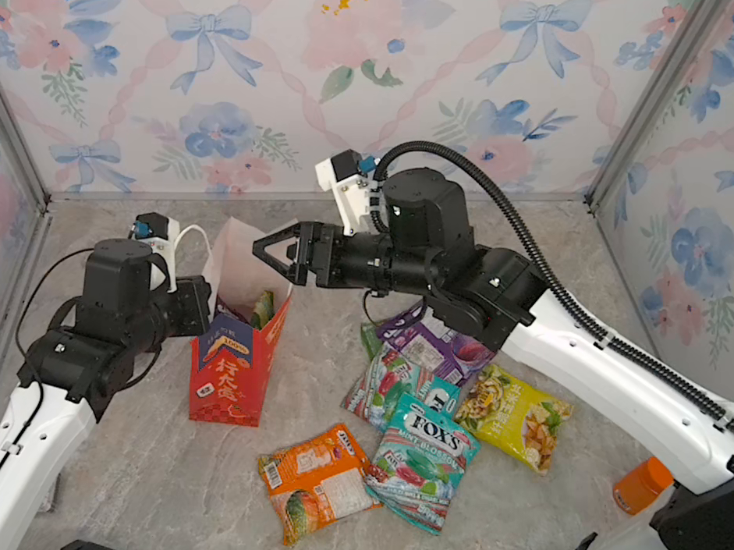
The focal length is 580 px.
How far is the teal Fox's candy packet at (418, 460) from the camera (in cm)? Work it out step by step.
Real size: about 17.8 cm
Opposite edges: (394, 515), (441, 406)
Apparent size = sqrt((441 - 394)^2 + (515 - 406)^2) = 119 px
Depth = focal length * real size / apparent size = 580 * 17.8 / 119 = 86.8 cm
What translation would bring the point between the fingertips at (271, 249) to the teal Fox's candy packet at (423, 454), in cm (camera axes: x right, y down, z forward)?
21.8, 29.8, 18.0
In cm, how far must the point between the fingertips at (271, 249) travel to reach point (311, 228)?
10.0
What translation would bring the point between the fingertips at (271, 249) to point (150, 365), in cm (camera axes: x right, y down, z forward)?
-13.9, 13.4, -0.3
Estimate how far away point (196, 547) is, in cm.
80.7
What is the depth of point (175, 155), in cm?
119.4
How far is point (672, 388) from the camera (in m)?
0.45
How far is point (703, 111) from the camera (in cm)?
95.9
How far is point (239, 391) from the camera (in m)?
0.86
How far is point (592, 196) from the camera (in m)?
1.25
